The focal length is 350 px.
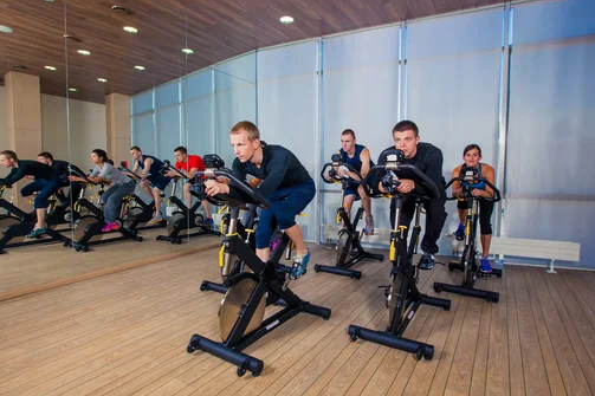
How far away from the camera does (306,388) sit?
2.02 meters

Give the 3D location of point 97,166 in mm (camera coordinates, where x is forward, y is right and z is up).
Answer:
(4446, -2552, 407)

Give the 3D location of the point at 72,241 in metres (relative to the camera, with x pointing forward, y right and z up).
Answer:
(4.86, -3.13, -0.61)

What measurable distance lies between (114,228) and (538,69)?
6635 mm

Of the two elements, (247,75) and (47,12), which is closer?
(47,12)

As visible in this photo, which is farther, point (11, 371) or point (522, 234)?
point (522, 234)

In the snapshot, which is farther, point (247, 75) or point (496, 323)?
point (247, 75)

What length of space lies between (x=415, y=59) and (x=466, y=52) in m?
0.71

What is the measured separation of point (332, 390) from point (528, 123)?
14.9 ft

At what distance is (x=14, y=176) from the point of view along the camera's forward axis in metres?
3.66

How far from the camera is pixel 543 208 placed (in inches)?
186

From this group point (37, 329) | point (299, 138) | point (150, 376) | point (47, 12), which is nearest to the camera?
point (150, 376)

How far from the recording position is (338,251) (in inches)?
176

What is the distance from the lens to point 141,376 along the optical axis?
84.0 inches

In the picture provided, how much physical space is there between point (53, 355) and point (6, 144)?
236cm

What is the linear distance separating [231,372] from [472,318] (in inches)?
82.1

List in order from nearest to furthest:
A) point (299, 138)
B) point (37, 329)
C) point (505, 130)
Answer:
1. point (37, 329)
2. point (505, 130)
3. point (299, 138)

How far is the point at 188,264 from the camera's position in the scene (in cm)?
476

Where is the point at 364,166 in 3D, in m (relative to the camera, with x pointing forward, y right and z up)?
(4.52, 0.88, 0.41)

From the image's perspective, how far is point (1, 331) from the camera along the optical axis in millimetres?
2733

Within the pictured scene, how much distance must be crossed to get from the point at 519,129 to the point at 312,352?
14.0 feet

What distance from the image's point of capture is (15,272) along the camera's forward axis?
13.4 ft

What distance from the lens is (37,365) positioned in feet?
7.38
